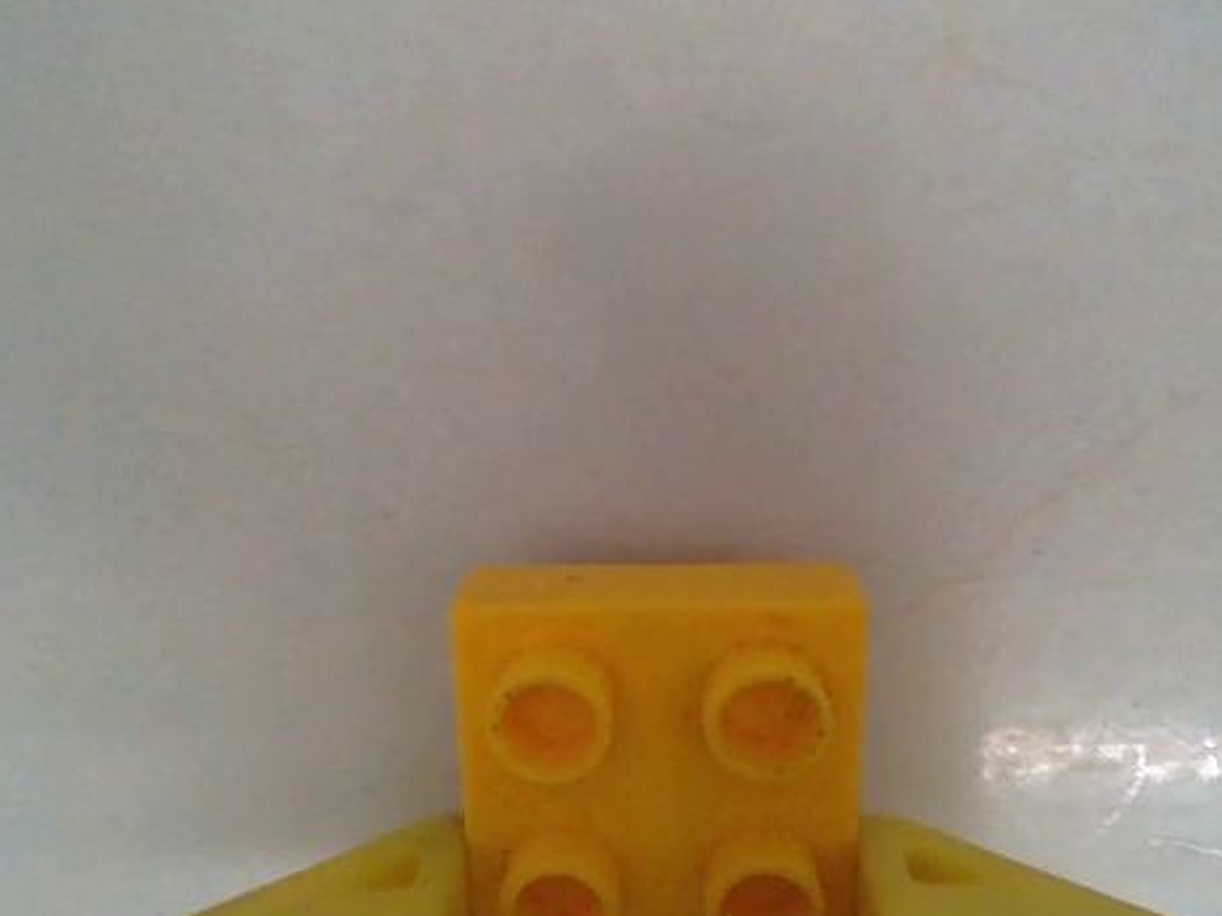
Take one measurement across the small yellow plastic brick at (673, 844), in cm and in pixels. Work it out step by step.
True size: about 3.1 cm
Endpoints: (468, 844), (853, 844)
Apparent size = 853 - 468 = 385 px
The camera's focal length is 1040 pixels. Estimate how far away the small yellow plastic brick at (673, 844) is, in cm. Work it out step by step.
Distance from the camera = focal length * true size / apparent size = 1040 * 3.1 / 385 = 8.4 cm
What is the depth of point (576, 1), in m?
0.087
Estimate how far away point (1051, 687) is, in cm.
9.9
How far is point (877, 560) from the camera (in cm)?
9.7
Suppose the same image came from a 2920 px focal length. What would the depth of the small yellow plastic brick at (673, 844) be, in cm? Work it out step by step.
Distance from the camera = focal length * true size / apparent size = 2920 * 3.1 / 385 = 23.5 cm
